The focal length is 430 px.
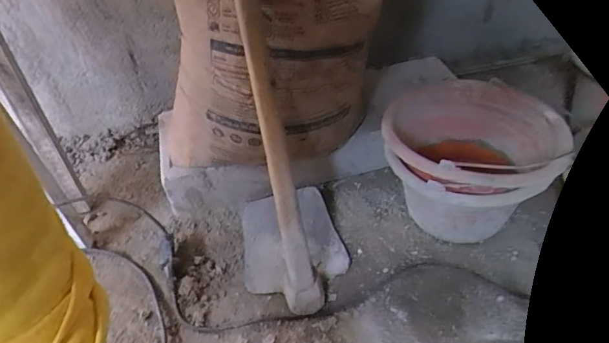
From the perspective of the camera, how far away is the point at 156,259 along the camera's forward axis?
0.733 metres

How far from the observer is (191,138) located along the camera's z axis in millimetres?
684

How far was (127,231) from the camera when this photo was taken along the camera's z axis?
78.9cm

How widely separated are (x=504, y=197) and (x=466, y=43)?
0.611 meters

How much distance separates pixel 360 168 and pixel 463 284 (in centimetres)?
29.2

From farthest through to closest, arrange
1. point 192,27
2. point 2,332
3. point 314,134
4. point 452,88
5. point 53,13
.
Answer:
point 53,13 → point 452,88 → point 314,134 → point 192,27 → point 2,332

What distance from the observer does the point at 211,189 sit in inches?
30.03

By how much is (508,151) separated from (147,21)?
71.3 centimetres

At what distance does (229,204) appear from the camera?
0.792 metres

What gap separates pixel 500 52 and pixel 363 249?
660 mm

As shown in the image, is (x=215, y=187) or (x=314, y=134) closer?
(x=314, y=134)

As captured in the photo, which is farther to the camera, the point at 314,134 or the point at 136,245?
the point at 136,245

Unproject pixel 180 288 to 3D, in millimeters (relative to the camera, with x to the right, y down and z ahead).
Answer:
(-195, 184, 678)

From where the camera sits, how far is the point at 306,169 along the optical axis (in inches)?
31.32

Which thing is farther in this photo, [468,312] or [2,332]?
[468,312]

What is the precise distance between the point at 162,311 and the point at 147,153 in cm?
38.6

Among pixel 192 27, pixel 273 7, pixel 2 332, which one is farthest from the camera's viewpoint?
pixel 192 27

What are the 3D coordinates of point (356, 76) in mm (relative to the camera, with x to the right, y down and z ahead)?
(79, -145, 659)

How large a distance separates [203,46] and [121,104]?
0.456 meters

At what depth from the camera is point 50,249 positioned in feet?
0.795

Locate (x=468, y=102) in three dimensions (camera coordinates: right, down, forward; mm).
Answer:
(273, -115, 722)

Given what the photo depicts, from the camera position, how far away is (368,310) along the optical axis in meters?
0.640

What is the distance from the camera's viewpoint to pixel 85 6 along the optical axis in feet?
2.618
